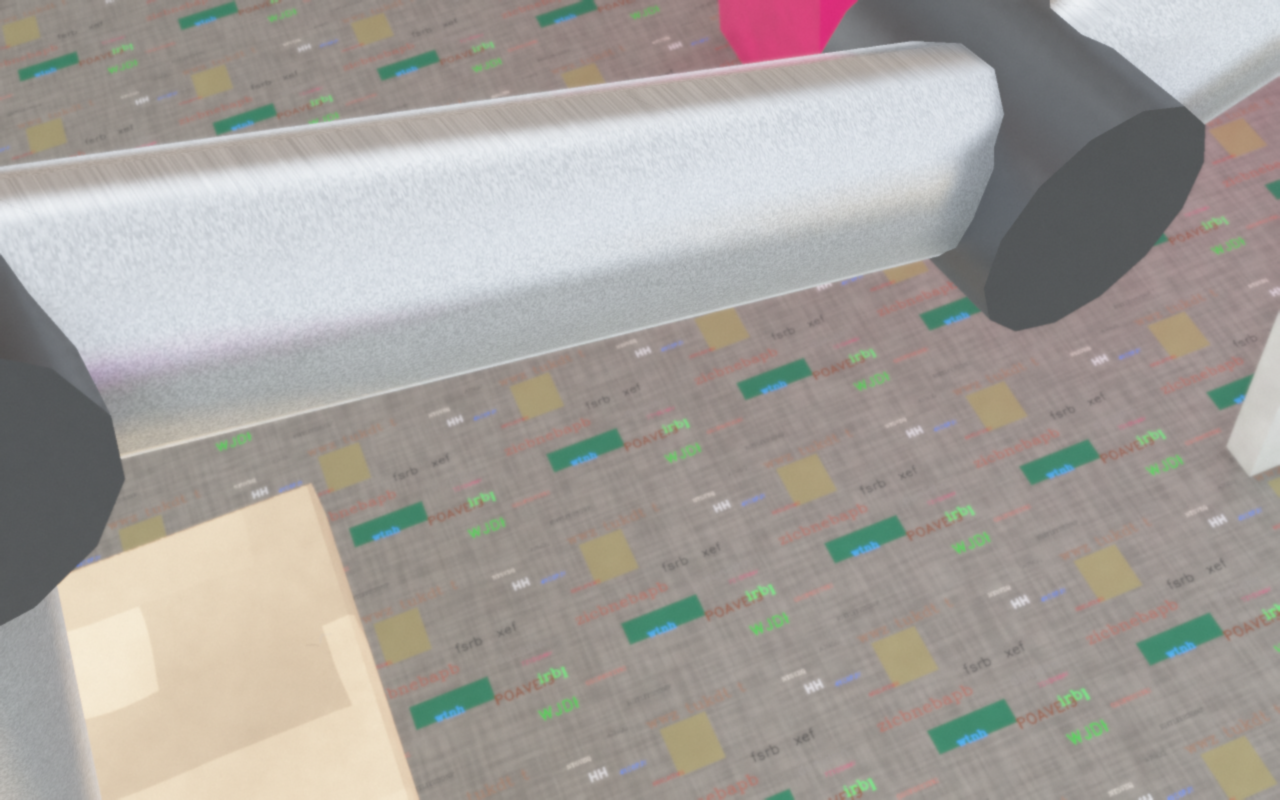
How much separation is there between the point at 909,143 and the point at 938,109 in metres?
0.011

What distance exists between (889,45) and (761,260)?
63 mm

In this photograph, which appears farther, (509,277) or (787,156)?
(787,156)

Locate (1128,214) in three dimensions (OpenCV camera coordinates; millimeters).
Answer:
(96, -36, 310)

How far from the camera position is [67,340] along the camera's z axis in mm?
196

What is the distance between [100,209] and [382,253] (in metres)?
0.038

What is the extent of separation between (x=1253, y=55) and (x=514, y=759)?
1.145m

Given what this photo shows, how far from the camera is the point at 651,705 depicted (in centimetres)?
138.6

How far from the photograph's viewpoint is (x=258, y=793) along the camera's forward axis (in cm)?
60.1

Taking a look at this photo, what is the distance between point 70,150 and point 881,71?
1738 mm

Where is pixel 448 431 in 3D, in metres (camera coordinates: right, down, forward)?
(-0.190, 0.031, 1.574)

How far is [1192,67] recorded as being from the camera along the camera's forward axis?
1.004ft

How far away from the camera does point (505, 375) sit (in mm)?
1609

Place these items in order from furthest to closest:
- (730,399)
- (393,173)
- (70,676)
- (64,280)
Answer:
(730,399) > (70,676) > (393,173) > (64,280)

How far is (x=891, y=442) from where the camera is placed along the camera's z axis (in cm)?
152.3

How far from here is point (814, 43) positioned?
1579 millimetres

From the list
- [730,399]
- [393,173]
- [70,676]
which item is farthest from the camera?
[730,399]

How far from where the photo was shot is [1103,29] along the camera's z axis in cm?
30.4

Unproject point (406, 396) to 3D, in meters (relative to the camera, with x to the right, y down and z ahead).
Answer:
(-0.236, -0.004, 1.604)

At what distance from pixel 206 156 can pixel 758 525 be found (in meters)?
1.286

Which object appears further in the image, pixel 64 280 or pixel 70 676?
pixel 70 676

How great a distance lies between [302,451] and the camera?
1.575 m
